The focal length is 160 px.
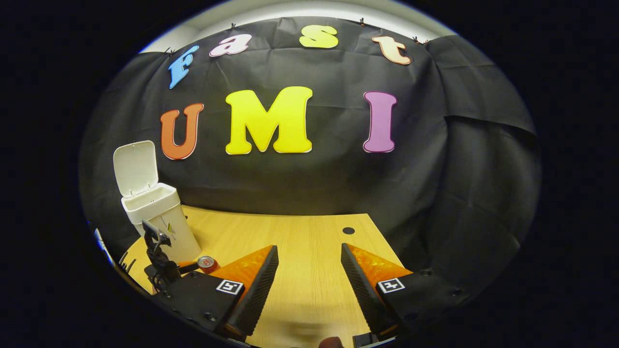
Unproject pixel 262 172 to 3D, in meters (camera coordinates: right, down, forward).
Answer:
(-0.197, -0.029, 0.627)

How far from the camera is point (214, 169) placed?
1.975ft

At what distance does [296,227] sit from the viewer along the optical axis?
2.203 feet

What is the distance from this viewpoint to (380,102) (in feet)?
1.792

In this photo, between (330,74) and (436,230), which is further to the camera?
(436,230)

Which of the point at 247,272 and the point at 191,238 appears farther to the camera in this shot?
the point at 191,238

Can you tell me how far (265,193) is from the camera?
673mm

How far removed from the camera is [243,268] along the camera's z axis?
94mm

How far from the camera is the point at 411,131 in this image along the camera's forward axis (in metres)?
0.591

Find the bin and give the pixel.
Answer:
(157, 217)

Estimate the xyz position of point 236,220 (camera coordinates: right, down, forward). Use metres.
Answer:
(-0.360, 0.232, 0.670)

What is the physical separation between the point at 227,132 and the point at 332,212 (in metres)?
0.652

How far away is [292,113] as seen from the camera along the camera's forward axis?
554mm

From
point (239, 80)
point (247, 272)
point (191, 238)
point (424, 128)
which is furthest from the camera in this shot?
point (424, 128)

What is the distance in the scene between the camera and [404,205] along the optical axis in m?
0.726

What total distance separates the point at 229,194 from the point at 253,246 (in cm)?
30.5

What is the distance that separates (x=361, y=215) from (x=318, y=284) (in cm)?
51.5

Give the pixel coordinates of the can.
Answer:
(207, 263)

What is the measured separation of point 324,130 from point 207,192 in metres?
0.641
